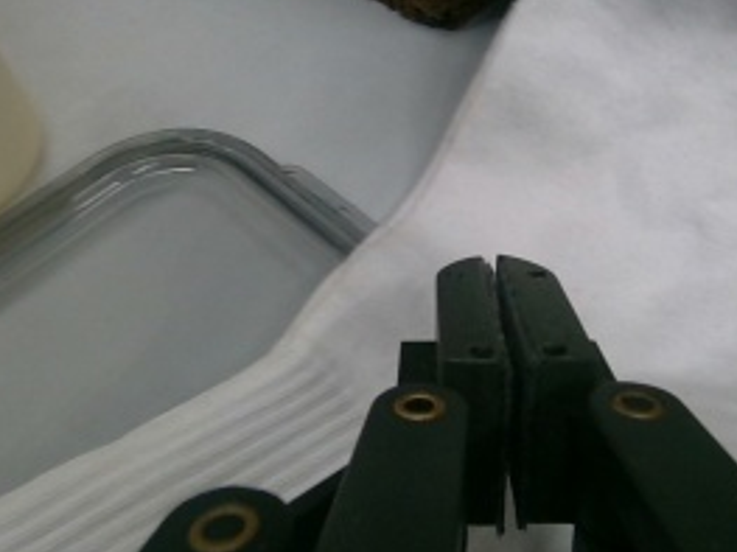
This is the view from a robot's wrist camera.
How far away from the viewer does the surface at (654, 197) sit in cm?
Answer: 13.1
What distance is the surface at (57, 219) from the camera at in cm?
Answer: 15.1
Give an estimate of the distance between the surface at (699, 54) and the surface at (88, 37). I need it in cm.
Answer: 16.8
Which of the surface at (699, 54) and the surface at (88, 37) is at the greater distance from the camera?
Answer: surface at (88, 37)
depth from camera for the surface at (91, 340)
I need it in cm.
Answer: 13.7
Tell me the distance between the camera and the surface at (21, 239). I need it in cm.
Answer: 14.8
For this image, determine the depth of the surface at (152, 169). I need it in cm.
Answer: 15.7
